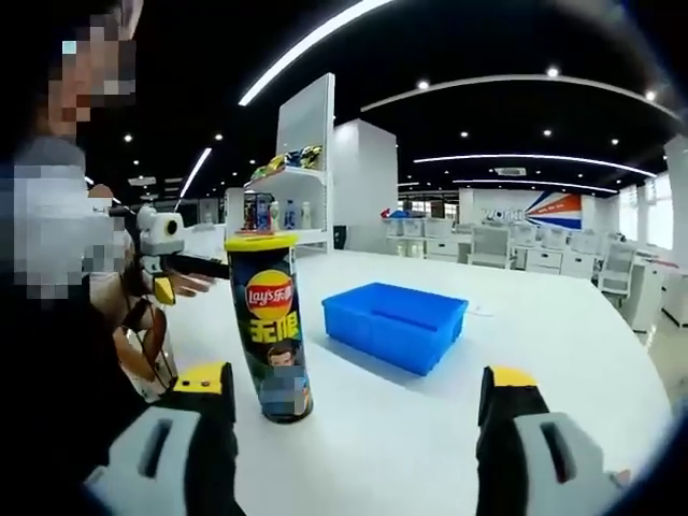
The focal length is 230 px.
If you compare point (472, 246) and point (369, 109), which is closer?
point (472, 246)

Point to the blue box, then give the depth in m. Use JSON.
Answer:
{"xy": [395, 325], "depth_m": 0.309}

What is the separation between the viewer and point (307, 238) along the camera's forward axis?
133.1cm

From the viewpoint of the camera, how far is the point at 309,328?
17.92 inches

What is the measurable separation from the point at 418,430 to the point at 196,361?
1.216 ft

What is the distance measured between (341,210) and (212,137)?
2.972m

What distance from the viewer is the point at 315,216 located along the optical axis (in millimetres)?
1450

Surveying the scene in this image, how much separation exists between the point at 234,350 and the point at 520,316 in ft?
2.096

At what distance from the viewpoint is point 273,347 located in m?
0.182

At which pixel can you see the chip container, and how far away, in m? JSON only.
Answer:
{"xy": [271, 327], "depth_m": 0.179}

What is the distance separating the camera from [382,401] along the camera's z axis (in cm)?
24.8

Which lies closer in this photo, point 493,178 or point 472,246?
point 472,246

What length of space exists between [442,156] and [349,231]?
11.352 feet

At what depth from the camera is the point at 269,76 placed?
1.639 meters

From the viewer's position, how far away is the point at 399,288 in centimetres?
48.7

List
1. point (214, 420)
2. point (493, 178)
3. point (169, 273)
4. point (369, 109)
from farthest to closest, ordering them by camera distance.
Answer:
point (493, 178)
point (369, 109)
point (169, 273)
point (214, 420)

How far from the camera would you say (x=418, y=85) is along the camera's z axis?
214.4cm

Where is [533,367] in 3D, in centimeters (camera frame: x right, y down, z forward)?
(28.9, 17.8, 25.0)

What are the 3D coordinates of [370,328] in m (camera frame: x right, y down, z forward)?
(0.022, 0.110, 0.341)
